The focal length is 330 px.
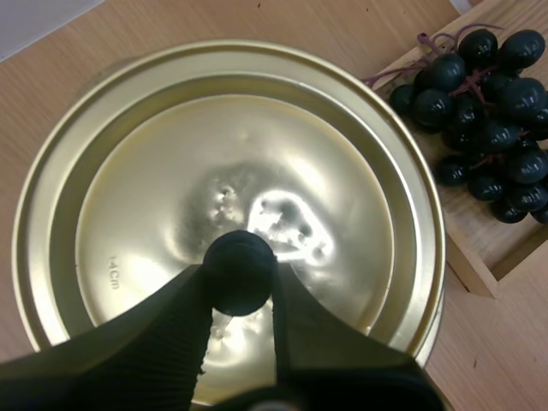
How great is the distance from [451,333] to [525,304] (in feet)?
0.196

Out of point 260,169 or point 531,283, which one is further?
point 531,283

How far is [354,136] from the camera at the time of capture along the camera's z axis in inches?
5.78

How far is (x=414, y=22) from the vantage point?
0.244 metres

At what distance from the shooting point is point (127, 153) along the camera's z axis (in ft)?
0.467

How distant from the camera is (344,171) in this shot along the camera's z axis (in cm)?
14.8

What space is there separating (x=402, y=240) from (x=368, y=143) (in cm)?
4.6

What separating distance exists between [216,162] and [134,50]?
131 mm

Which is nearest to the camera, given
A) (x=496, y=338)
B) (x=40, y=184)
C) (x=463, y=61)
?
(x=40, y=184)

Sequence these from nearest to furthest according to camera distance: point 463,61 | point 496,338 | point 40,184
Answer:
point 40,184 < point 463,61 < point 496,338

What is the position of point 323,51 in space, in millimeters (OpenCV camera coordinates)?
(30, -108, 233)

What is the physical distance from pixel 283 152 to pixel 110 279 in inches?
3.60

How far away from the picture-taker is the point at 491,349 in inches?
9.10

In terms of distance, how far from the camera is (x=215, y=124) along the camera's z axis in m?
0.144

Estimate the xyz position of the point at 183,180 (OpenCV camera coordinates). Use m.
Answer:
(-0.042, -0.010, 0.143)

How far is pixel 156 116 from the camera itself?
0.143m

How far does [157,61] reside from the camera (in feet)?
0.448

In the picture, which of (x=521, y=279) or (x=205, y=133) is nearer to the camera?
(x=205, y=133)

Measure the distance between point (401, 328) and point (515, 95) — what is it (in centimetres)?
13.3

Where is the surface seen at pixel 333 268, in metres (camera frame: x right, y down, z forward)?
(0.024, 0.028, 0.147)

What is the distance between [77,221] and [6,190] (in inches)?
4.13

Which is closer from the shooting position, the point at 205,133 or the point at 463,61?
the point at 205,133

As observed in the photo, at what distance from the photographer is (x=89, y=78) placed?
0.700 feet
